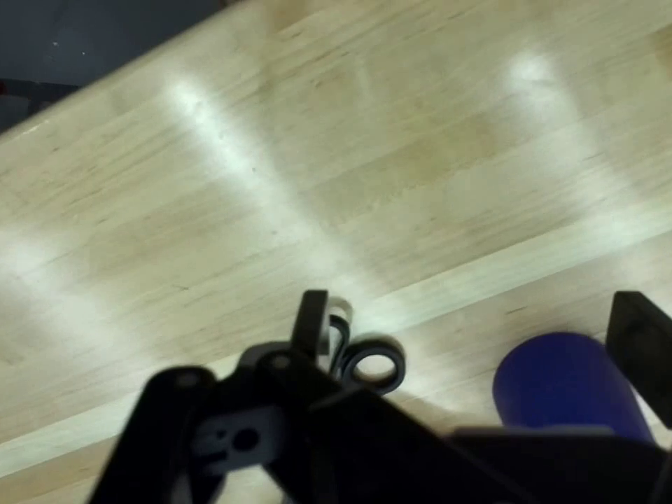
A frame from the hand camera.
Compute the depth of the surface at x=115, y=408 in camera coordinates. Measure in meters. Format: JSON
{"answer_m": 0.379}
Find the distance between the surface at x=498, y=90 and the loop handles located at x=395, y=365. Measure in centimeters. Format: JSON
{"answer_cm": 17.6}
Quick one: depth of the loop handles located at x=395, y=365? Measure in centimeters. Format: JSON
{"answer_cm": 32.7}
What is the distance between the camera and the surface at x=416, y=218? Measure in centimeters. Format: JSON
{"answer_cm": 29.3}
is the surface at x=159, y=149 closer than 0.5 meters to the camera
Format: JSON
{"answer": true}
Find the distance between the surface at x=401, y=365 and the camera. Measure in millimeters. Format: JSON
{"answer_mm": 326}
